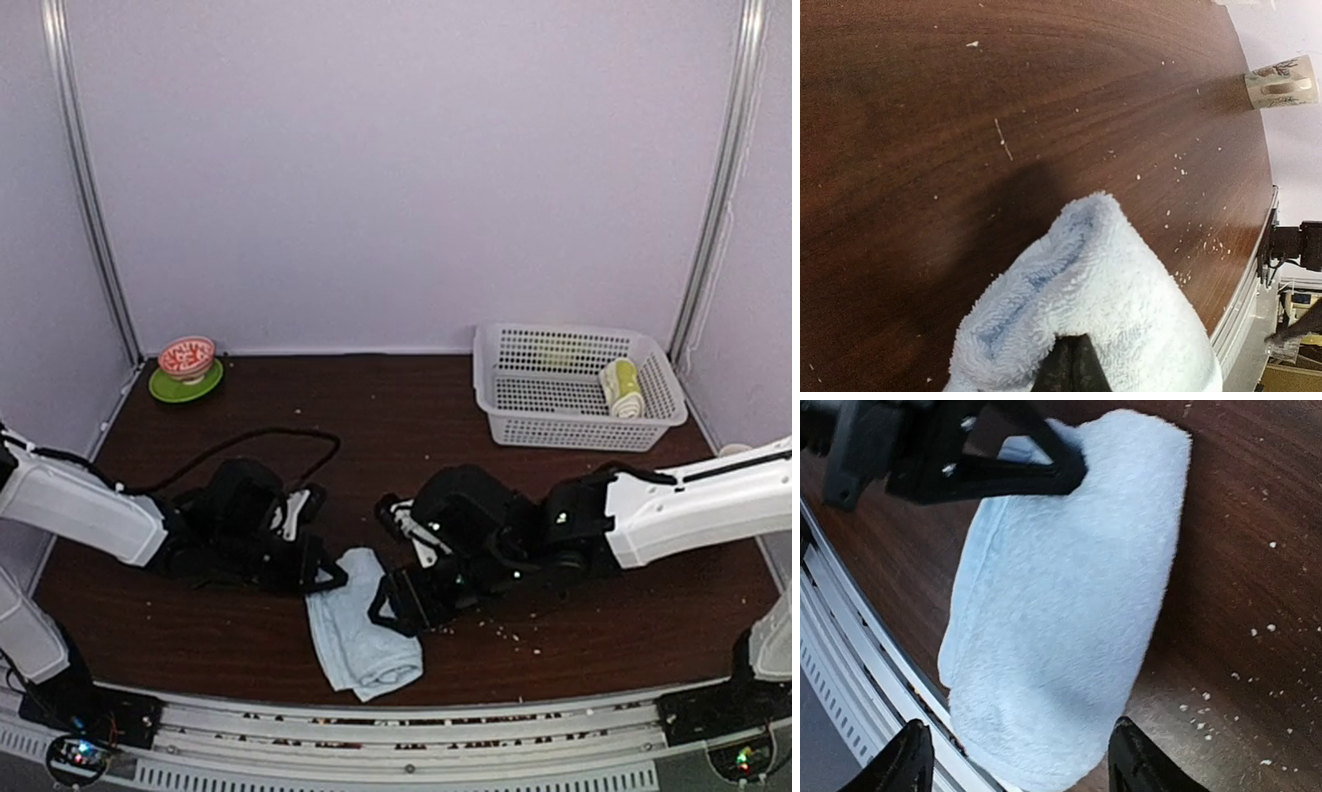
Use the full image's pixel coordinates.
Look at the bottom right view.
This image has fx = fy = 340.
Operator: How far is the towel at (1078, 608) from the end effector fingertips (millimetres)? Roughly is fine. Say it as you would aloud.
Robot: sixty-two millimetres
